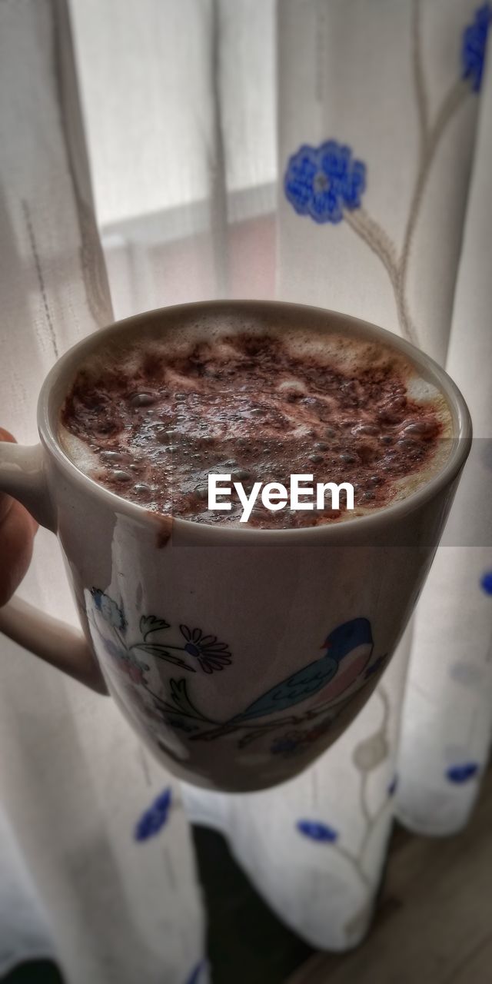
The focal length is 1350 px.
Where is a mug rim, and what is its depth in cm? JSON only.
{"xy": [244, 530], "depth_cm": 24.6}
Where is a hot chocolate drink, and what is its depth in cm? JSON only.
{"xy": [255, 420], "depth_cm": 28.4}
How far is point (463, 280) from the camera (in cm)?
38.1
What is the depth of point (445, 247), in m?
0.37
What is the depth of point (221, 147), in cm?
35.4
